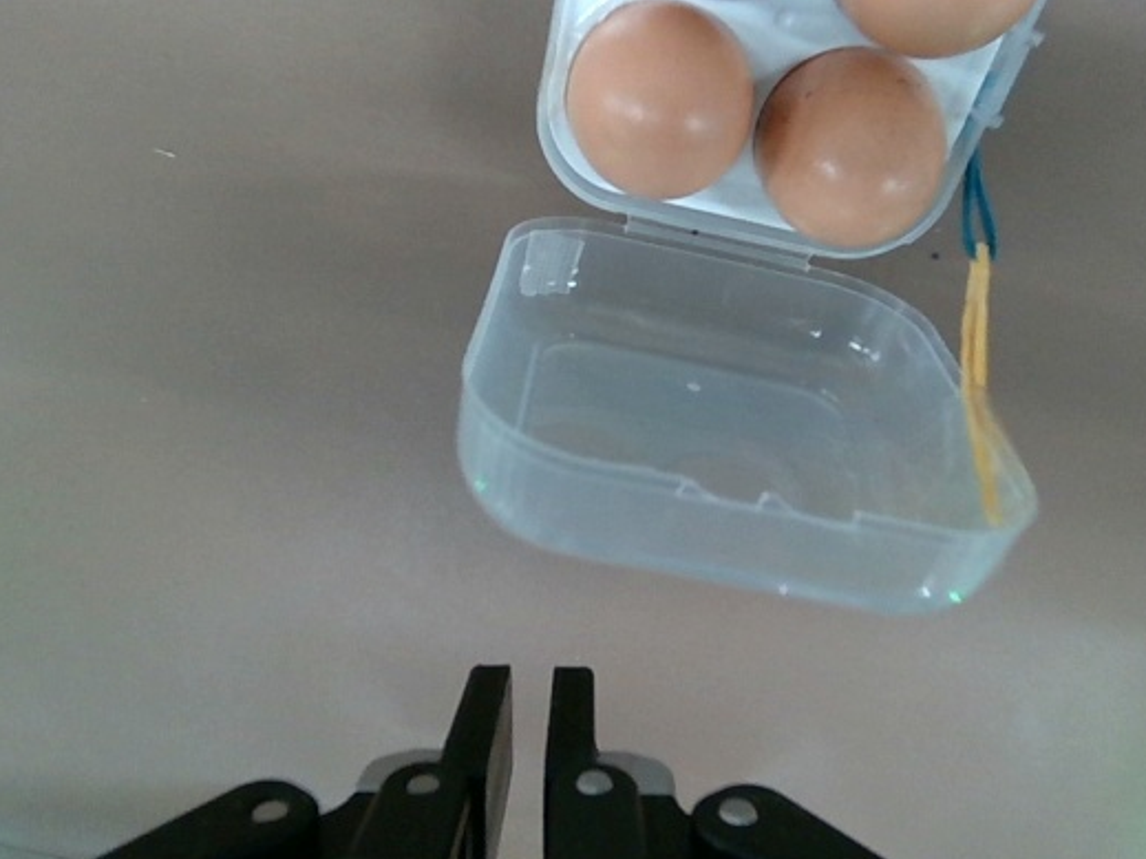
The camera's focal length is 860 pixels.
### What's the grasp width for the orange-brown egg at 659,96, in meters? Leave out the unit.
0.043

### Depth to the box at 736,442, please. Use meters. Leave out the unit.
0.168

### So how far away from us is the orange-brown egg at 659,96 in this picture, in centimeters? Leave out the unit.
18.4

